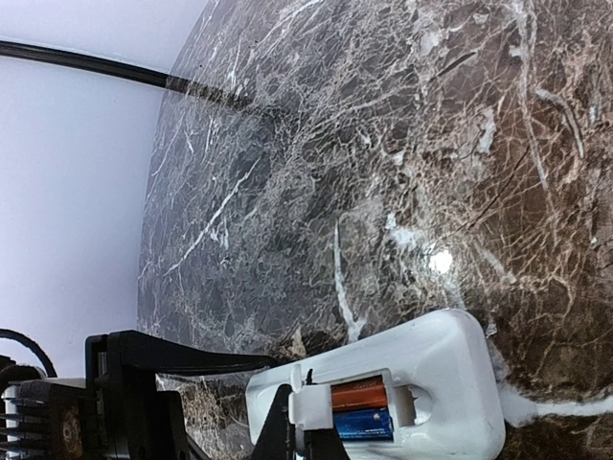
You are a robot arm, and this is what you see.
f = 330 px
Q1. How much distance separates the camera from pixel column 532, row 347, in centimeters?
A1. ~7.1 cm

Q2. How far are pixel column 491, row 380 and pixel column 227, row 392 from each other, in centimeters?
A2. ~19.6 cm

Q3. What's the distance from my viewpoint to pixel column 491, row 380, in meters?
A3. ~0.073 m

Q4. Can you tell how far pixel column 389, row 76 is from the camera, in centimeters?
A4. ~12.8 cm

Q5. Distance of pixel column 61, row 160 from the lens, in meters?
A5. ~0.618 m

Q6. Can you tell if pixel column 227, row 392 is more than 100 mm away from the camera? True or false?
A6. true

